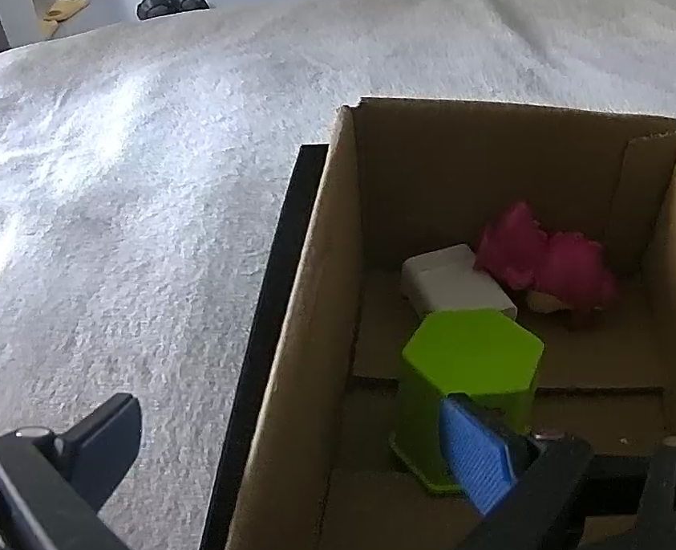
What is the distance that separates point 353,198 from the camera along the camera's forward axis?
0.778 ft

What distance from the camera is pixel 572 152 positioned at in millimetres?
222

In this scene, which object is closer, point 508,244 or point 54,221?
point 508,244

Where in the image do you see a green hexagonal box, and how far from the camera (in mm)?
(467, 372), 173 mm

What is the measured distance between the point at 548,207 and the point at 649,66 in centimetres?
30.8

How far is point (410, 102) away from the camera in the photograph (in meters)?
0.22

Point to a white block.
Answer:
(447,275)

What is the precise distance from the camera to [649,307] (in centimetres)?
24.1

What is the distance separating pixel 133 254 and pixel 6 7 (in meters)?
1.53

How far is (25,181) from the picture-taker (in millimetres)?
400

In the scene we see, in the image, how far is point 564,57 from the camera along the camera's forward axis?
46.3cm

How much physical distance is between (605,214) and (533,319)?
55 millimetres

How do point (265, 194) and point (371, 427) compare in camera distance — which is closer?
point (371, 427)

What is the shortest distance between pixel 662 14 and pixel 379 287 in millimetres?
479

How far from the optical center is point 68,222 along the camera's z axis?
35.0cm

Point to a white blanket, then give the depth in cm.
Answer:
[18, 223], 35.6 cm

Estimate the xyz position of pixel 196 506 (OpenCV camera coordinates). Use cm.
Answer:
(-5.2, 8.7, 20.8)

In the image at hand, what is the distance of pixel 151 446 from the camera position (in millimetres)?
228

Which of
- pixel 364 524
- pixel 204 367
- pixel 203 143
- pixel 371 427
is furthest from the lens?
pixel 203 143

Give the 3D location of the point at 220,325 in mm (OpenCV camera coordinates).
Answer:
(-55, 24, 274)
